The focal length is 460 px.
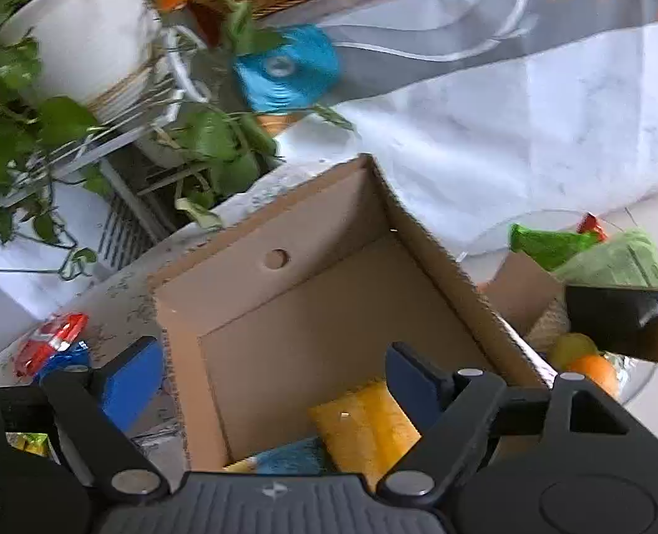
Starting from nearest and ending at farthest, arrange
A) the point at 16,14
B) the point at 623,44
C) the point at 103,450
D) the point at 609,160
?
the point at 103,450, the point at 16,14, the point at 623,44, the point at 609,160

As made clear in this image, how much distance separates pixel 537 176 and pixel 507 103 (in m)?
0.129

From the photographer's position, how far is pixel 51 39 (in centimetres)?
31.4

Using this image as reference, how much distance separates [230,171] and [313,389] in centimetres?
23.5

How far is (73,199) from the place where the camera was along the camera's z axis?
24.45 inches

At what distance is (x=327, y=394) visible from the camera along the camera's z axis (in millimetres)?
312

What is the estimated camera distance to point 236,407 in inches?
12.87

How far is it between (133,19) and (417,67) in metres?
0.292

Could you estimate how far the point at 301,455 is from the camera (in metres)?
0.269

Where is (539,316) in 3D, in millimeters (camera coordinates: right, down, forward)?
(238, 58, 483)

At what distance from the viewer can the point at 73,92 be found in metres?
0.356

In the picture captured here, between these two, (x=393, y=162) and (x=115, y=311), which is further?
(x=393, y=162)

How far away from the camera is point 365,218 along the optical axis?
1.176 feet

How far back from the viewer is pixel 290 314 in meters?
0.362

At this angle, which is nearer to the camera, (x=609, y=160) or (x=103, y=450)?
(x=103, y=450)

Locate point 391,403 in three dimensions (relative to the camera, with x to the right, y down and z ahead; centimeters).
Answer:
(3.6, 7.6, 25.0)

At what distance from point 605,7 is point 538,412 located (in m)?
0.517

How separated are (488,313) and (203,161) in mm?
304

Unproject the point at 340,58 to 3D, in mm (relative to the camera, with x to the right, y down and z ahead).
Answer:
(16, -207, 430)

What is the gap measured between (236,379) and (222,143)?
21.0 cm

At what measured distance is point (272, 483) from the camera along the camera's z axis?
5.8cm

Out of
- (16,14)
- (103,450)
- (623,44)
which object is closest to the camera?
(103,450)

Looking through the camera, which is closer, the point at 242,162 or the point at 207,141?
the point at 207,141
